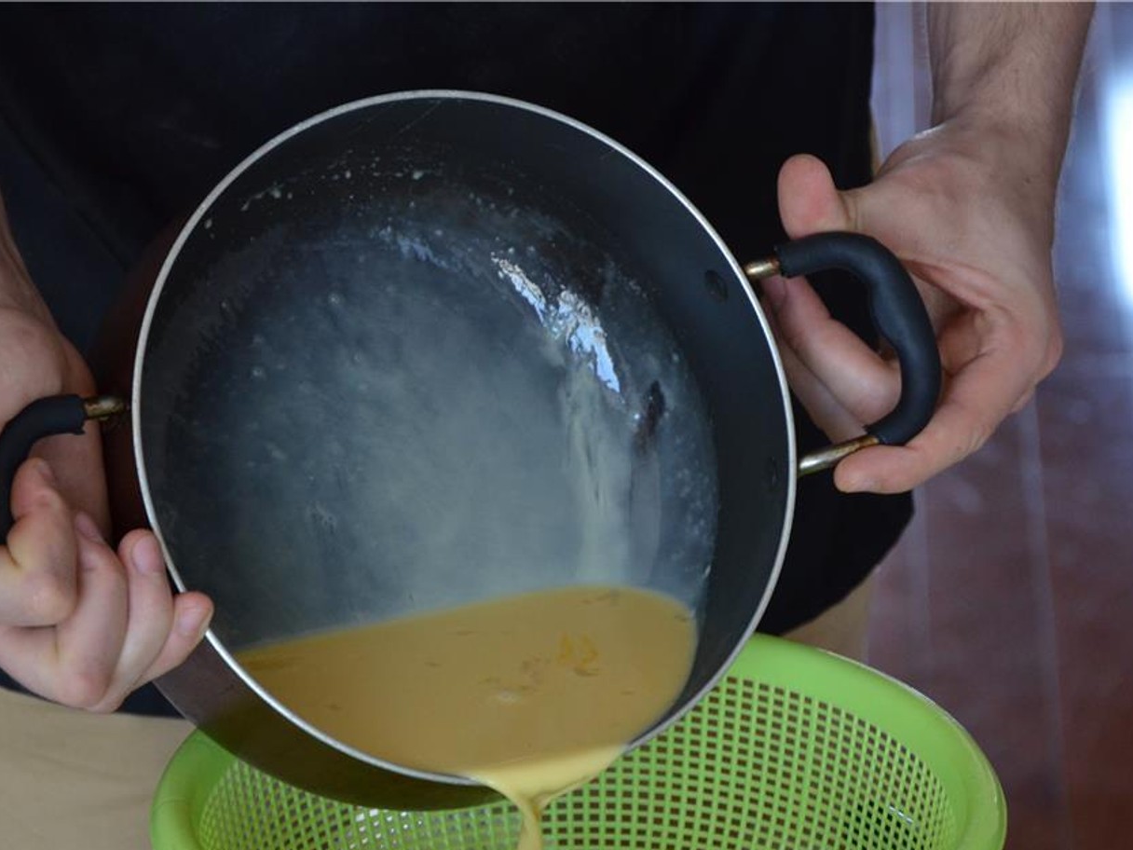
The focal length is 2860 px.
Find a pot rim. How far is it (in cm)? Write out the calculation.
Pixel: (598, 137)
Edges: (195, 215), (761, 604)
Size in the image = √((761 − 195)² + (604 − 215)²) = 687 px
Real size ≈ 23.5 cm
Depth = focal length × real size ÷ size in the image = 2860 × 23.5 ÷ 687 = 97.8 cm
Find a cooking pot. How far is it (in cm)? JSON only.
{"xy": [456, 399], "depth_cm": 107.2}
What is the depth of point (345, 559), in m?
1.045
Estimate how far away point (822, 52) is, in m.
1.316
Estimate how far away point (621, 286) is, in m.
1.092
